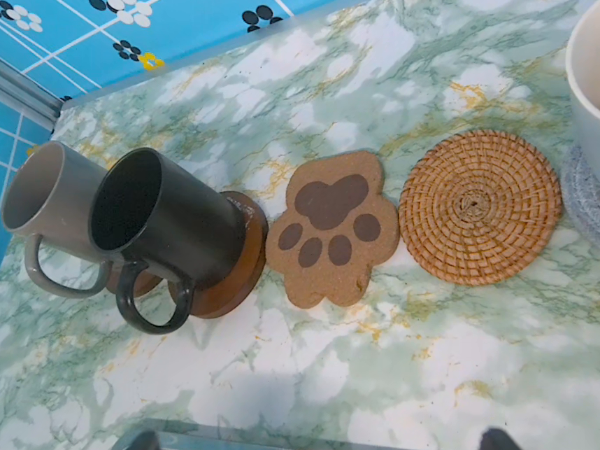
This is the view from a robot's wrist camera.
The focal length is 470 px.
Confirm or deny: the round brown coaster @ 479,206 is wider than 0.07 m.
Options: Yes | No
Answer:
Yes
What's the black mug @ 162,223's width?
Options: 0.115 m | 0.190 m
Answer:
0.115 m
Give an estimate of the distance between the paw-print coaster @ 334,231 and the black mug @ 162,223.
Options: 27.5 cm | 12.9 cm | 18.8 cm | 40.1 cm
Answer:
12.9 cm
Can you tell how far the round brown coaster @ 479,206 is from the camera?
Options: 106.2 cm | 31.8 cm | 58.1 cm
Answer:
31.8 cm
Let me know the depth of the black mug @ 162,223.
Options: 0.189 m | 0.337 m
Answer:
0.337 m
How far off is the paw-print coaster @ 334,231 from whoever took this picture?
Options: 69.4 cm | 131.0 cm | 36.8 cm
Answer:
36.8 cm
